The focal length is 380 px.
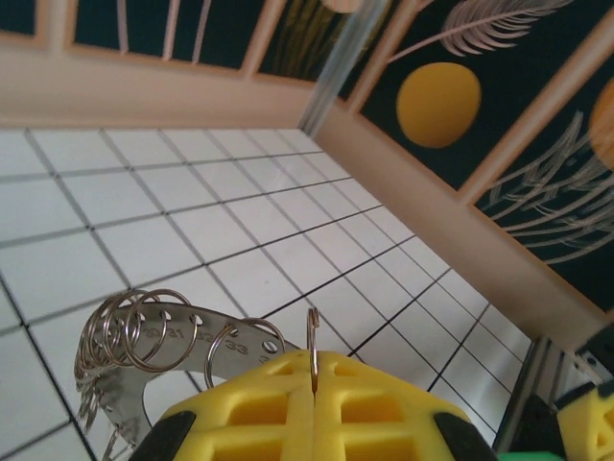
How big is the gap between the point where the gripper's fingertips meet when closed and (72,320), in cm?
35.0

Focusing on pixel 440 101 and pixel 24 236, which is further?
pixel 440 101

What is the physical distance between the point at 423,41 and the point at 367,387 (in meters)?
0.883

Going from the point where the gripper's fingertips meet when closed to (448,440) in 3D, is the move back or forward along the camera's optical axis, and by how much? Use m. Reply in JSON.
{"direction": "back", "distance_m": 0.037}

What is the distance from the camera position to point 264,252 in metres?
0.558

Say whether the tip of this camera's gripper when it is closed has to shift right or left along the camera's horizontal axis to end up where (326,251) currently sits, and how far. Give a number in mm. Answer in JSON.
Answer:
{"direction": "right", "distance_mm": 34}

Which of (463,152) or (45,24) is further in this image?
(463,152)

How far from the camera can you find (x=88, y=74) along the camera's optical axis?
1.817 feet

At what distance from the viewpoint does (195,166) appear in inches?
25.10

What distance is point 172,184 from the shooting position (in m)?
0.573

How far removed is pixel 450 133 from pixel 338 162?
0.279 m

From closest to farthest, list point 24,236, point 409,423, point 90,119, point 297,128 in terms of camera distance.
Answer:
point 409,423, point 24,236, point 90,119, point 297,128

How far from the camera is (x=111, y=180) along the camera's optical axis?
0.522 metres

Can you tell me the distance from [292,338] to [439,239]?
51.6cm

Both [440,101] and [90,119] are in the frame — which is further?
[440,101]

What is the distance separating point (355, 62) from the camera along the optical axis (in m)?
0.909

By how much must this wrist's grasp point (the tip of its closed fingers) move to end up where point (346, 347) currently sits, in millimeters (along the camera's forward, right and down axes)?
(401, 53, 115)

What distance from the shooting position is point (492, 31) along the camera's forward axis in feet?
2.361

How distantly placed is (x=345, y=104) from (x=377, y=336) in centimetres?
62.2

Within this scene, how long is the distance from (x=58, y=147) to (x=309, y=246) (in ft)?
1.274

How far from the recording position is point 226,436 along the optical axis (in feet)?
0.194

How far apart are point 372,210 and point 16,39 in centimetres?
64.3

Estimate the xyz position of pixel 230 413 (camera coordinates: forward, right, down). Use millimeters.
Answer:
(69, -14, 33)

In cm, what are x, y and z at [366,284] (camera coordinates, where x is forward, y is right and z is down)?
(61.3, 9.8, 8.4)

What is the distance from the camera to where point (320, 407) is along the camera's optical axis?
66 millimetres

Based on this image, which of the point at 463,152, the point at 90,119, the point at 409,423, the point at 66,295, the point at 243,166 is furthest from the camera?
the point at 463,152

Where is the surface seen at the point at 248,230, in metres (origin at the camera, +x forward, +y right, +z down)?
(0.579, -0.086, -0.004)
